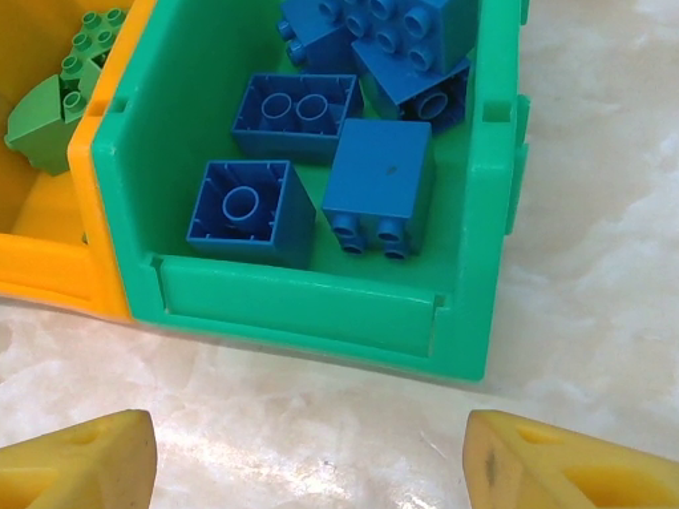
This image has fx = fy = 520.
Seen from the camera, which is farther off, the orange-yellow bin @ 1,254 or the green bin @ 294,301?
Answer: the orange-yellow bin
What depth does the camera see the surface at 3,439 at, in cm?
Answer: ~21.3 cm
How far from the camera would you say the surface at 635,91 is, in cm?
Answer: ~20.9 cm
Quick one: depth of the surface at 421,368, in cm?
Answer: ~15.5 cm
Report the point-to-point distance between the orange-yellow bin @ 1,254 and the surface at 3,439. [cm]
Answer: ~8.2 cm
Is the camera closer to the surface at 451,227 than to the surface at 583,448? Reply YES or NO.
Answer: NO
